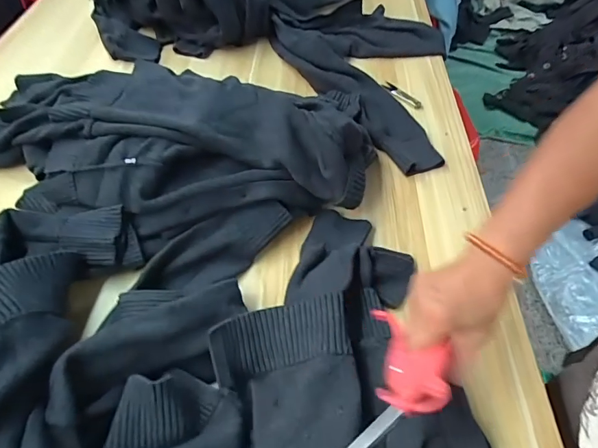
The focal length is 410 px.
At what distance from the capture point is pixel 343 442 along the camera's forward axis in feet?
1.257

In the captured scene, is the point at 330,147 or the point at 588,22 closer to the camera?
the point at 330,147

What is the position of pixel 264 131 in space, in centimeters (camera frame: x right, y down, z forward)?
(-5.0, -13.4, 59.6)

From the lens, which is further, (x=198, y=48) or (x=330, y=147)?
(x=198, y=48)

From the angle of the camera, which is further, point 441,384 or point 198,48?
point 198,48

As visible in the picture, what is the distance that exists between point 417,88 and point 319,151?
0.376m

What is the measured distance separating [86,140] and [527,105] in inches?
74.33

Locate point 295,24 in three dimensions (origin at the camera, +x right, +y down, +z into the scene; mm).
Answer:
(-8, -434, 900)

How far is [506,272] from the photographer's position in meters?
0.392

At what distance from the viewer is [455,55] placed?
214.7 cm

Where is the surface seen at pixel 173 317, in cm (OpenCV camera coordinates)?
(-13.6, 10.2, 45.1)

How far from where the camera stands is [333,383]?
0.421 meters

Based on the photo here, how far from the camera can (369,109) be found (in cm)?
74.2

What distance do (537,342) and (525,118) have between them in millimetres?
1035

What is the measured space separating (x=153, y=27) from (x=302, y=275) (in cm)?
68.8

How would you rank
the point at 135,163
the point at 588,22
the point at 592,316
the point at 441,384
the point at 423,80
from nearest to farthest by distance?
the point at 441,384
the point at 135,163
the point at 423,80
the point at 592,316
the point at 588,22

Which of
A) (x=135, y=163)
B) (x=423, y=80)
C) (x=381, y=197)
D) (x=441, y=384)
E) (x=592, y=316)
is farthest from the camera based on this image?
(x=592, y=316)

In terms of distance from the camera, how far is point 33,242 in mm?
531

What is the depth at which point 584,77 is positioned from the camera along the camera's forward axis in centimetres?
179.8

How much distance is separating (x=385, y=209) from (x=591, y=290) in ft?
3.591

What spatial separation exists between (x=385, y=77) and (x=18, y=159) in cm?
68.5

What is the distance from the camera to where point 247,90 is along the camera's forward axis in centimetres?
61.5

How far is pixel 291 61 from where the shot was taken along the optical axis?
84.8 cm
